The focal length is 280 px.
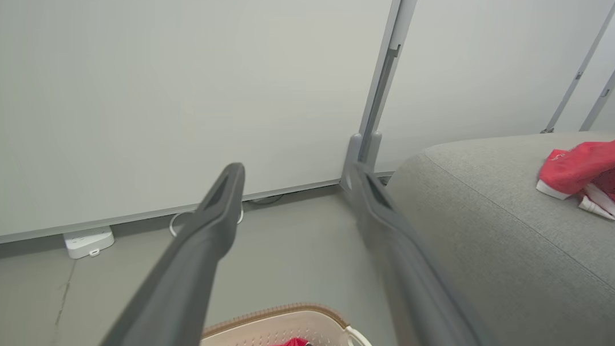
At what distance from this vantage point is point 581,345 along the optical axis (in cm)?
32.8

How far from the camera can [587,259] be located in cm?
34.6

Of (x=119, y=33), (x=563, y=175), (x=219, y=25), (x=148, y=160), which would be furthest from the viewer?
(x=148, y=160)

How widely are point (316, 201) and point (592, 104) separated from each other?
50.57 inches

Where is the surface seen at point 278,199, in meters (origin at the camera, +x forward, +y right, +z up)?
(0.907, -0.094, -0.086)

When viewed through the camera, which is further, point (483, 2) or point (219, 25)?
point (483, 2)

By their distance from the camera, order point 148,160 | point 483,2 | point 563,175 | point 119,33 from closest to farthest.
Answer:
point 563,175
point 119,33
point 148,160
point 483,2

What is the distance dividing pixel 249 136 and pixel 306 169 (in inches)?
8.60

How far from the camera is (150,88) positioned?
1.722ft

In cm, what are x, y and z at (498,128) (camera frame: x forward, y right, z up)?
(116.5, 81.5, 18.7)

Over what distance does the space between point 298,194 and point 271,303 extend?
1.299 feet

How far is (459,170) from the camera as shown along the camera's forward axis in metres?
0.509

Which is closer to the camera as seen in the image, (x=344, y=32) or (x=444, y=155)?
(x=444, y=155)

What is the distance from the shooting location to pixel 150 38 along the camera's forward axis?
478mm

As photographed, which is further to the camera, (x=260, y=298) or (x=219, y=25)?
(x=260, y=298)

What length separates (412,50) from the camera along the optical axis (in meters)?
0.751

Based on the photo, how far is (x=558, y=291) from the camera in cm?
35.3

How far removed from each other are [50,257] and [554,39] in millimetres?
1703

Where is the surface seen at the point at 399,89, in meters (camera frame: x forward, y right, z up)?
(0.812, 0.274, 0.249)

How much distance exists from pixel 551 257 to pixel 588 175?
138mm

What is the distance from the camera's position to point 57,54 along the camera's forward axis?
0.433 metres

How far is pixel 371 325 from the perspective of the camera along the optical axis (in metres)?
0.606

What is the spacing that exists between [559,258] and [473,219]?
11.6 centimetres
